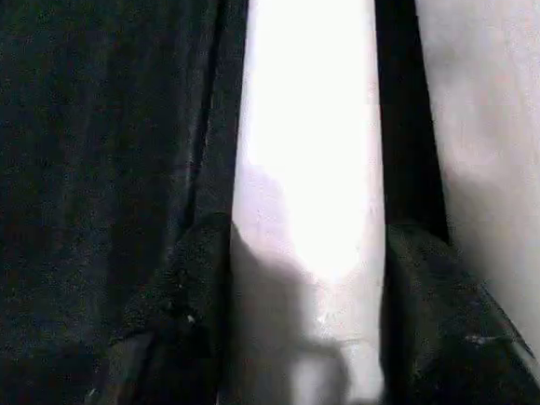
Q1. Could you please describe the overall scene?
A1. A long, pale bar runs up the middle of the view between two dark gripper fingers. The bar is brightly lit in its upper part, with shadows falling across its lower part. The area to the left is very dark, and another pale surface appears along the right side.

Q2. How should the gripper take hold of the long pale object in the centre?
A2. Grip it gently by its two long sides.

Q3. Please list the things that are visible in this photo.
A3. A long pale bar, a pale surface at the right, dark surfaces, and two dark gripper fingers are visible.

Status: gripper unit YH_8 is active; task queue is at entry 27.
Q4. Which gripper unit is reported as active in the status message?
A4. The active gripper unit is YH_8.

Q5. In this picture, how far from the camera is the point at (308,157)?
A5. 88 mm or so.

